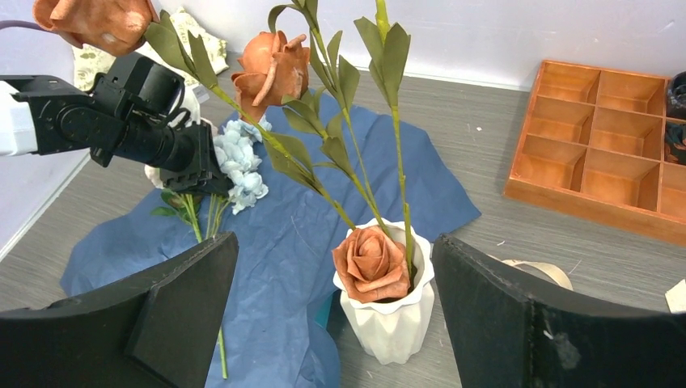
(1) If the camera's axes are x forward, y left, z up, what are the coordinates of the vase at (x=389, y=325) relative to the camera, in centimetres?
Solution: (25.5, -3.7, -9.3)
